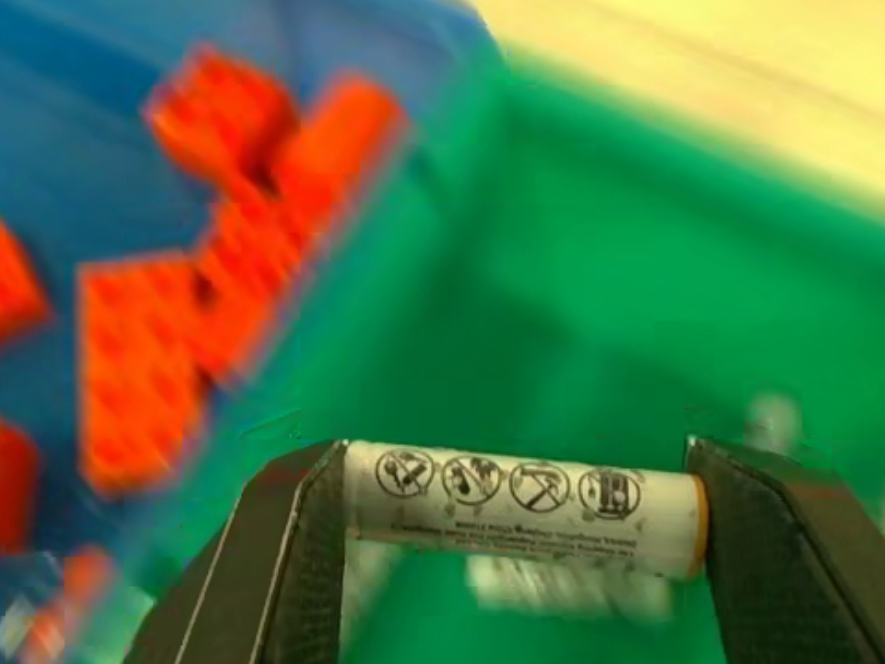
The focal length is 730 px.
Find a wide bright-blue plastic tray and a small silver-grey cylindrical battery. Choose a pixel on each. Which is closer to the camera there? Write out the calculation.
Wide bright-blue plastic tray: at (15, 78), depth ≈ 23.0 cm
Small silver-grey cylindrical battery: at (448, 500), depth ≈ 9.6 cm
Compare the depths: 9.6 < 23.0
Closer: small silver-grey cylindrical battery
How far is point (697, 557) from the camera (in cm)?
9.3
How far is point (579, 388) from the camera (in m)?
0.186
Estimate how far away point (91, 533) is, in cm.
18.0
